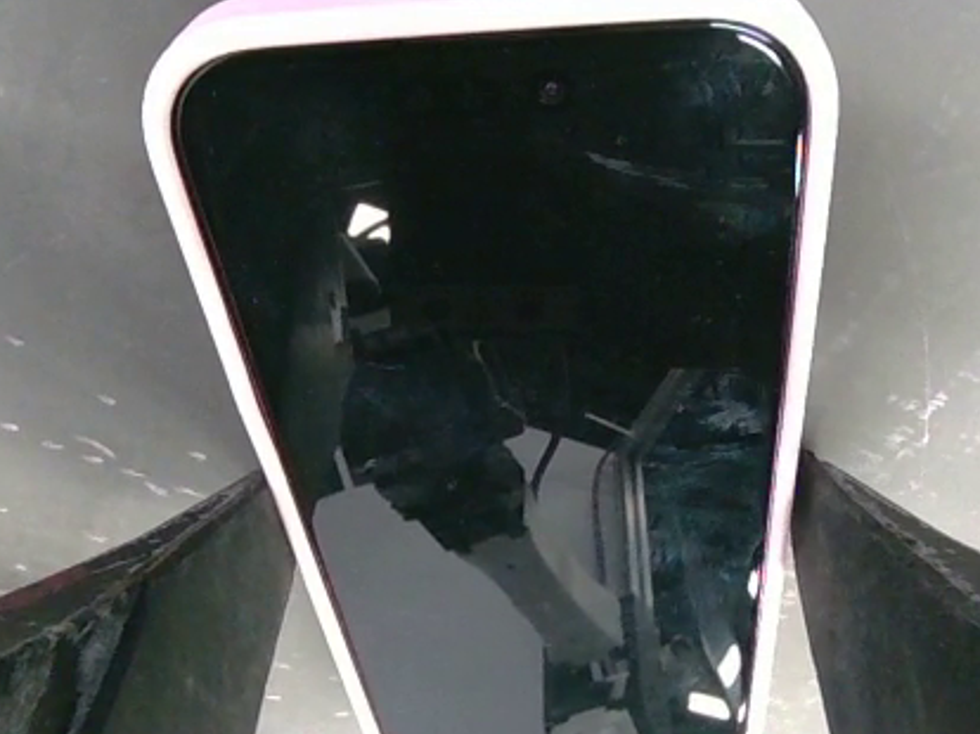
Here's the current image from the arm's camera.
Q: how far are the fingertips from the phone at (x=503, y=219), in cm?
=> 5.1 centimeters.
